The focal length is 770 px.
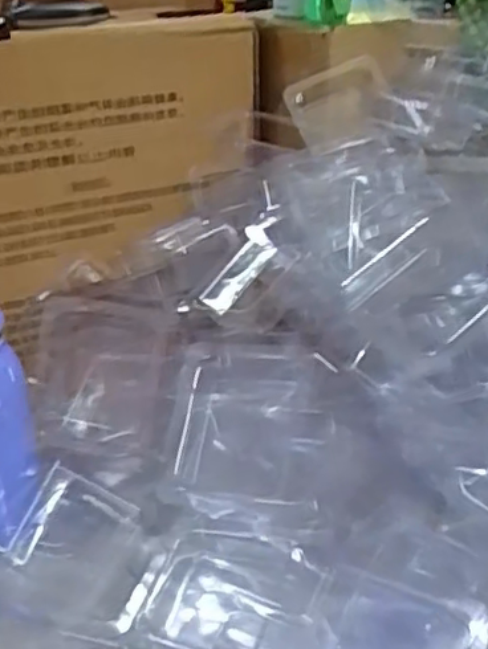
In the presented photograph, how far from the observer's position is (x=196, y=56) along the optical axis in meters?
0.590

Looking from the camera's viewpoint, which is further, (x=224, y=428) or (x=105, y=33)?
(x=105, y=33)

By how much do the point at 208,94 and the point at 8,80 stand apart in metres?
0.152

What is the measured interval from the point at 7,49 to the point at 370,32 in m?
0.262

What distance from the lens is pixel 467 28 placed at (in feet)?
1.881

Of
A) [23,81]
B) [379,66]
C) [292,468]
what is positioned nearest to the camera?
[292,468]

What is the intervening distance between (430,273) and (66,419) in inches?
10.39

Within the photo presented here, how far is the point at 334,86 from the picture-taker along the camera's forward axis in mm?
579

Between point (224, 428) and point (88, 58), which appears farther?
point (88, 58)

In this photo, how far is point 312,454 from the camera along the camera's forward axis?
45.6cm

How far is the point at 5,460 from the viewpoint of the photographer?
461 millimetres

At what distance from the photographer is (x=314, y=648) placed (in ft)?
1.231

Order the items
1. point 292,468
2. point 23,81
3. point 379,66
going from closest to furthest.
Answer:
point 292,468
point 23,81
point 379,66

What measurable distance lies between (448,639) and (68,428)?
24.7 cm

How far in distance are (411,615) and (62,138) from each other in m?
0.397

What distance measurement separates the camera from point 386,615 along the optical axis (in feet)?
1.259

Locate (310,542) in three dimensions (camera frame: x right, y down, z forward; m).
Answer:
(0.035, 0.114, 0.398)

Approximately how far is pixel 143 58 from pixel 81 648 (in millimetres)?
402

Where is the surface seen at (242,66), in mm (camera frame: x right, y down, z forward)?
(-1, -197, 604)

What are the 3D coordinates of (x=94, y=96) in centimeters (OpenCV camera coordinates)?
(-10.7, -16.3, 56.4)

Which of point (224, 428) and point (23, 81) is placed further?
point (23, 81)

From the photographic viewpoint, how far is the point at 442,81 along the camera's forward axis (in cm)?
58.6

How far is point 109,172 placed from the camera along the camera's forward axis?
1.943 ft
